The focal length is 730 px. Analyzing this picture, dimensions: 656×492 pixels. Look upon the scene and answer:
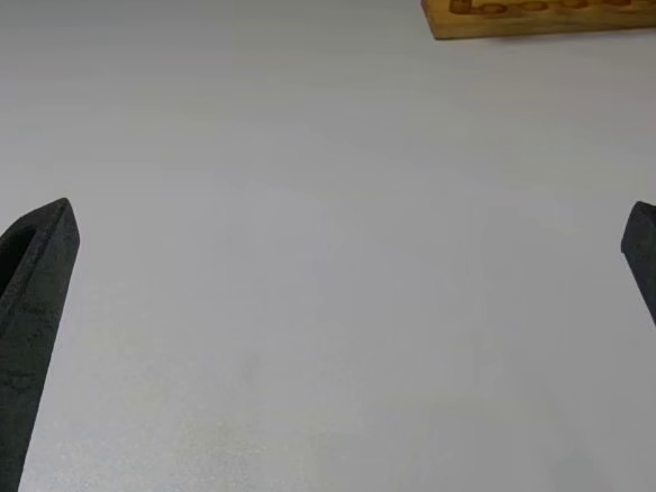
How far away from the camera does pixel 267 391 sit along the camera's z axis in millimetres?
298

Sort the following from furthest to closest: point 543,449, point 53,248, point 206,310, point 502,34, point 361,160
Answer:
point 502,34
point 361,160
point 206,310
point 543,449
point 53,248

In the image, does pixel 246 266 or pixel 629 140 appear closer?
pixel 246 266

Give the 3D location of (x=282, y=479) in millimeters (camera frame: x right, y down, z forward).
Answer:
(-17, 85, 265)

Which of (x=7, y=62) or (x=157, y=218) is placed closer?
(x=157, y=218)

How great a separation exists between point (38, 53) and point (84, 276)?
0.279 metres

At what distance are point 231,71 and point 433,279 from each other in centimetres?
25.0

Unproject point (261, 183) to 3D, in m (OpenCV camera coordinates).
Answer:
(-0.038, -0.035, 0.411)

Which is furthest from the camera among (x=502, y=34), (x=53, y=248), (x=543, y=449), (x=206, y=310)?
(x=502, y=34)

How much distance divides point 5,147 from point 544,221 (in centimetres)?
32.8

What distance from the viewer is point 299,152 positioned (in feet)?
1.422

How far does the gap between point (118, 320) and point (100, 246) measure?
58 millimetres

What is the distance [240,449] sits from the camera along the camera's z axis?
276 millimetres

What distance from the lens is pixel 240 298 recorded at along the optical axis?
342mm

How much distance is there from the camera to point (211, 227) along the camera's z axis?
1.259 ft

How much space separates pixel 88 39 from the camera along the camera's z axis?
569 mm

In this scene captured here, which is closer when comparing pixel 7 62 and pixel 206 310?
pixel 206 310

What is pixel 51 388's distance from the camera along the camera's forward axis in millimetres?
301

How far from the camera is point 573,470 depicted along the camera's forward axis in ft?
0.866

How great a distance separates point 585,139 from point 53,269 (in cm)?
37.6

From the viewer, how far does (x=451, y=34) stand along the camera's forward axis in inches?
21.24

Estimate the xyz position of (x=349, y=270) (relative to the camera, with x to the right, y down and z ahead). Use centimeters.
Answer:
(1.0, 1.2, 35.3)

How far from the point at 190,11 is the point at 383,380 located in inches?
16.25
